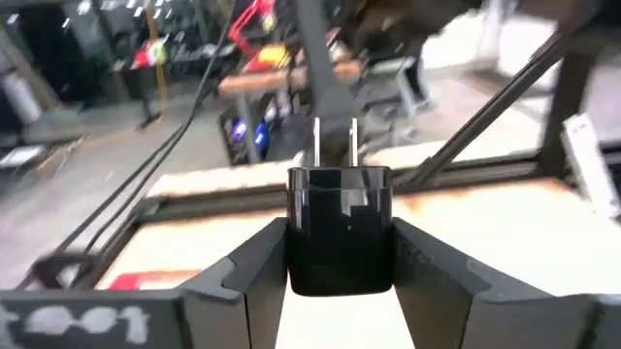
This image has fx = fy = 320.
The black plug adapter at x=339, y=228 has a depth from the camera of 9.2 cm.
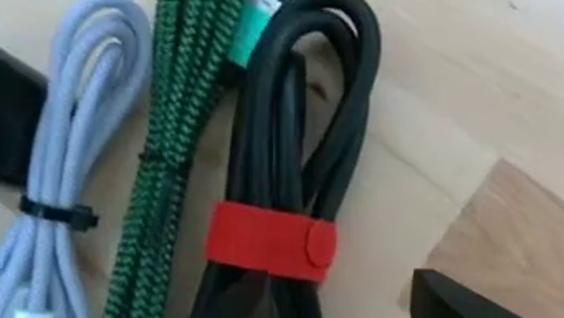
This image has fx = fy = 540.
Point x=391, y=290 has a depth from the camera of 13.3 cm.
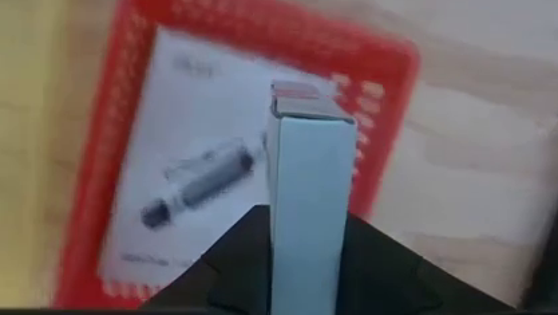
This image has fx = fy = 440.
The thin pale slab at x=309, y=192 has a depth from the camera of 8.0 cm.
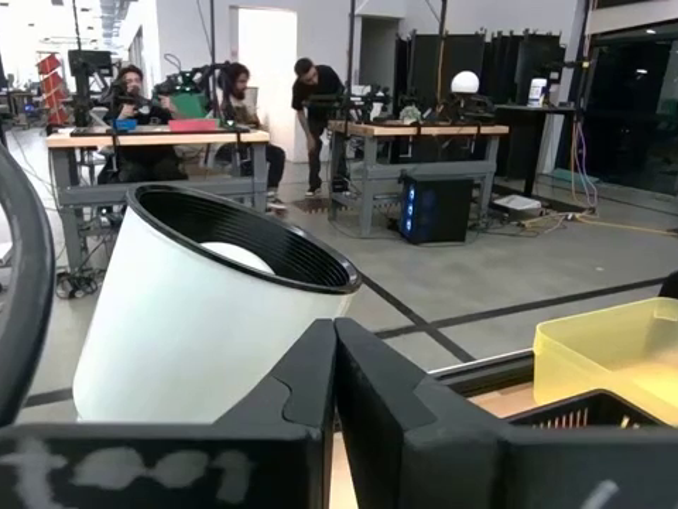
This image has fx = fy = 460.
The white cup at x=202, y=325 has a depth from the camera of 14.7 cm.
